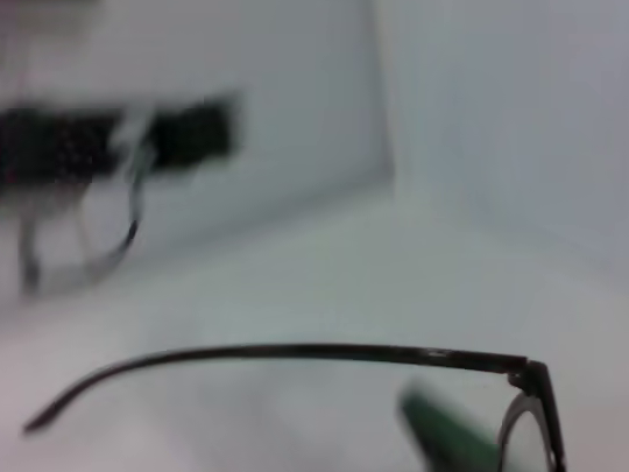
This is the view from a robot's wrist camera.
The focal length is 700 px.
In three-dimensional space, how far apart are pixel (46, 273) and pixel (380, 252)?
14.1 inches
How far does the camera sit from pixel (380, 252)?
23.6 inches
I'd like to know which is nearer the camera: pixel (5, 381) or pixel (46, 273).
pixel (5, 381)
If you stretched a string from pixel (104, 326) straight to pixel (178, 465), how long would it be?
7.4 inches
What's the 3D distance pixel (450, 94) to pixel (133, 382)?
15.3 inches
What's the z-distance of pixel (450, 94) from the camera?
26.5 inches
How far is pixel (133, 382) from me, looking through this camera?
19.8 inches
